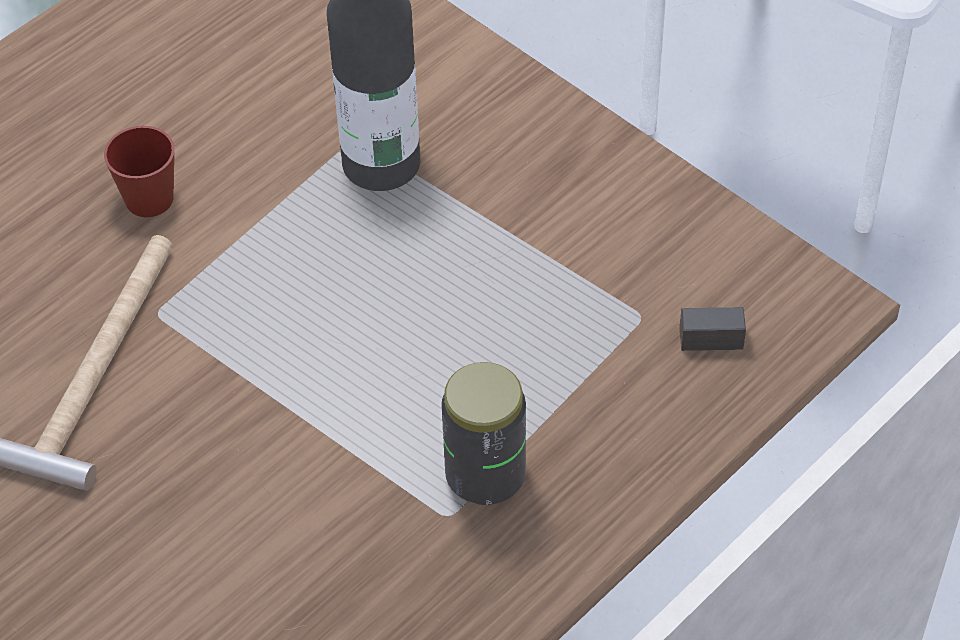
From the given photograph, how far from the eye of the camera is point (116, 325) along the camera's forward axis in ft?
7.207

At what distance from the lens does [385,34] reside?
2.151m

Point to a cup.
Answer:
[142, 169]

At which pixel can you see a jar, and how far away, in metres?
(484,433), 1.985 metres

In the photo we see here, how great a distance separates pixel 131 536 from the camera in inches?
81.43

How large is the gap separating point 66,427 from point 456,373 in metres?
0.414

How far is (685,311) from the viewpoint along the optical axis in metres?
2.180

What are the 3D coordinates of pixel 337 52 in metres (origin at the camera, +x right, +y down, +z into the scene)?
(-0.147, -0.277, 2.185)

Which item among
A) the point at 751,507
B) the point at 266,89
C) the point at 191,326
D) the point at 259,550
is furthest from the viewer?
the point at 751,507

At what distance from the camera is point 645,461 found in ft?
6.928

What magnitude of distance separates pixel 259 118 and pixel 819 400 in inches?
40.31

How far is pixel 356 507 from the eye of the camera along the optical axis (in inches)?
82.06

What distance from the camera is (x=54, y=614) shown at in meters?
2.017

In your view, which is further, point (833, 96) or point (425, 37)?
point (833, 96)

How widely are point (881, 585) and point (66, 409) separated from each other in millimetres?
899

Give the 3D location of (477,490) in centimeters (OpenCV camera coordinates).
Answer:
(-0.2, 16.6, 205.7)

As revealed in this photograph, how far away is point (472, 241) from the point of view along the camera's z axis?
228.9 cm

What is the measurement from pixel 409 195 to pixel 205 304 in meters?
0.261

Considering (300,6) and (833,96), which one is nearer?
(300,6)
